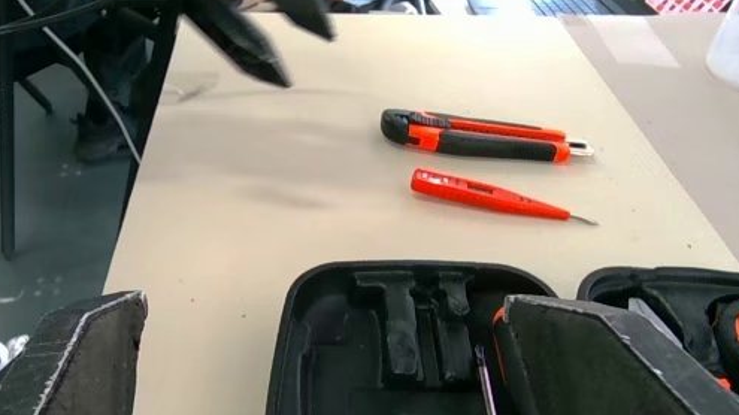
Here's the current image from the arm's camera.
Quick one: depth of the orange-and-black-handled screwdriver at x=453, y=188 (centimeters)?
38.7 centimeters

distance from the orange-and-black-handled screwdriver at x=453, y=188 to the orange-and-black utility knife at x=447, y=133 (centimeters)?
6.2 centimeters

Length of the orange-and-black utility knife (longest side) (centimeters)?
15.3 centimeters

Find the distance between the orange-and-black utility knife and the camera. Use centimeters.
42.7 centimeters

